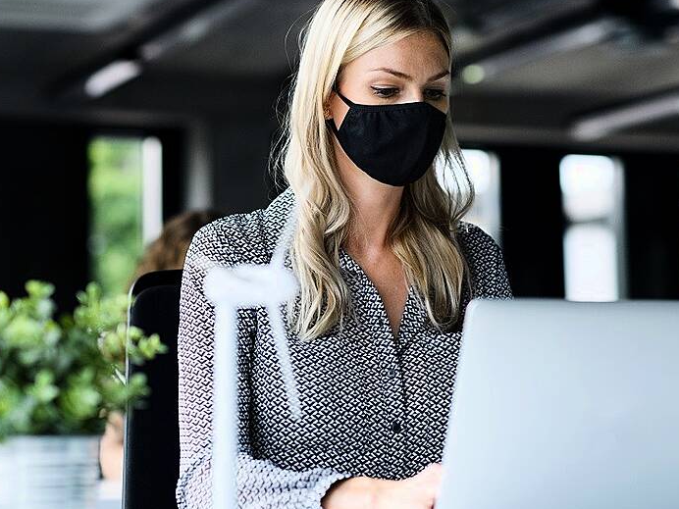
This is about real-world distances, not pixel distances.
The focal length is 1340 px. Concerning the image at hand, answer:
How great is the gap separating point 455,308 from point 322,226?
0.80ft

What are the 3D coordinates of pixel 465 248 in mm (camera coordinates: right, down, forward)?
(208, -10, 2207)

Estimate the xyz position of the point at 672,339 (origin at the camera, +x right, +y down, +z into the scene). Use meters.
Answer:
(0.33, 0.08, 1.30)

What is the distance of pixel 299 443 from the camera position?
6.22 ft

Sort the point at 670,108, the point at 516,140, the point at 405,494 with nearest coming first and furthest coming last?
the point at 405,494, the point at 670,108, the point at 516,140

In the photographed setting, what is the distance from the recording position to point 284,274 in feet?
3.81

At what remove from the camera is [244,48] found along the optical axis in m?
9.25

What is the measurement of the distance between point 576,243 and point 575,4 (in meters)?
4.34

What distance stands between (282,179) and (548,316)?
117 cm

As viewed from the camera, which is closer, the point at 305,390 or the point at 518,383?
the point at 518,383

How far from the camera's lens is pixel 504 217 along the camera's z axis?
11.5 meters

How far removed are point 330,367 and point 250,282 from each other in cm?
78

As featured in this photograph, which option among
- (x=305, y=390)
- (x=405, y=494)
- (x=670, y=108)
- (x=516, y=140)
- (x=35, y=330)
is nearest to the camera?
(x=35, y=330)

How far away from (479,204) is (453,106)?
1.31 m

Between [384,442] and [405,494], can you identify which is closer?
[405,494]

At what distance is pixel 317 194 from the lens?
2010 millimetres

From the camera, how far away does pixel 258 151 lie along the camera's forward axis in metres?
10.2

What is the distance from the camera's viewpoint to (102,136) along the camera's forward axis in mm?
10330

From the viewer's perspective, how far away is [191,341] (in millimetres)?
1838

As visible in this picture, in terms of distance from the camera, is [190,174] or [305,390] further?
[190,174]

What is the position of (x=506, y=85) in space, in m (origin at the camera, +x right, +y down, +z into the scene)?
(1.32, -1.33, 10.50)

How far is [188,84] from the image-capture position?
10025mm

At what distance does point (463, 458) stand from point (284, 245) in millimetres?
791
